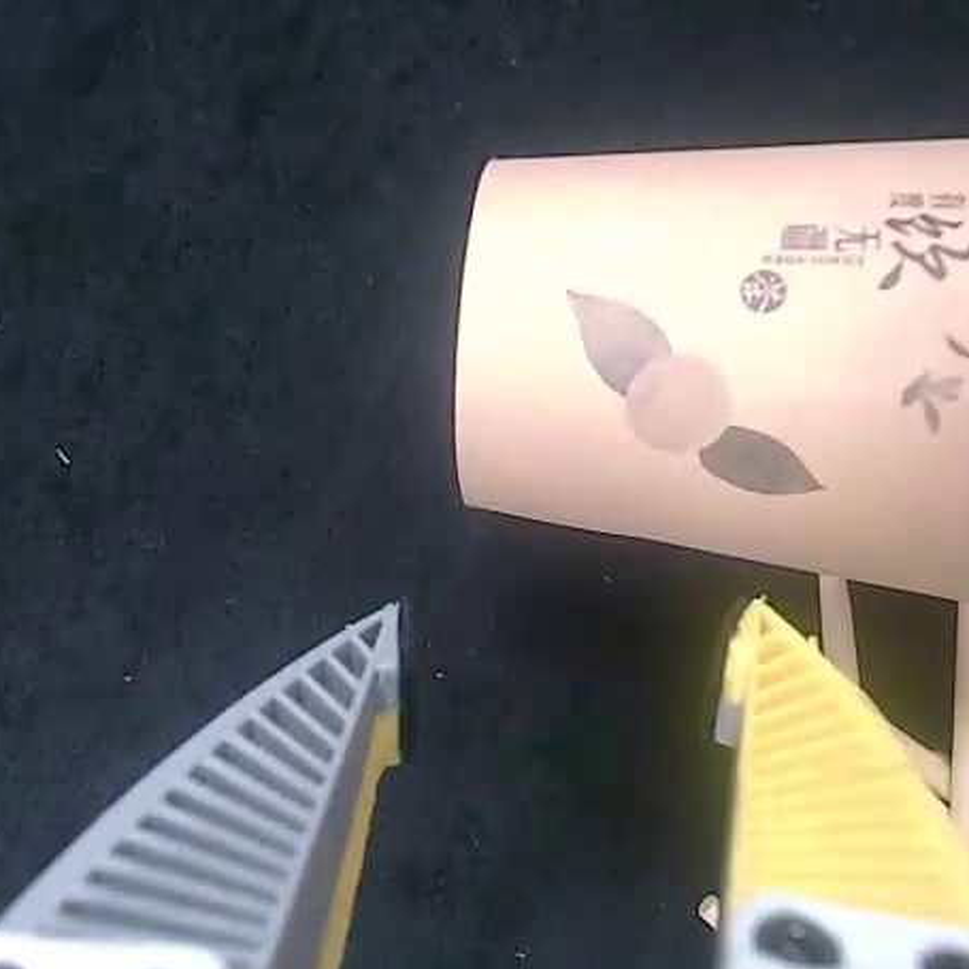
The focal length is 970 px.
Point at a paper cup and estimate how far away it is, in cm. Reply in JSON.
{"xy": [889, 363], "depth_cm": 11.4}
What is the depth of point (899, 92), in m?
0.186
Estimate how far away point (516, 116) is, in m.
0.184
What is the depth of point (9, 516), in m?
0.176
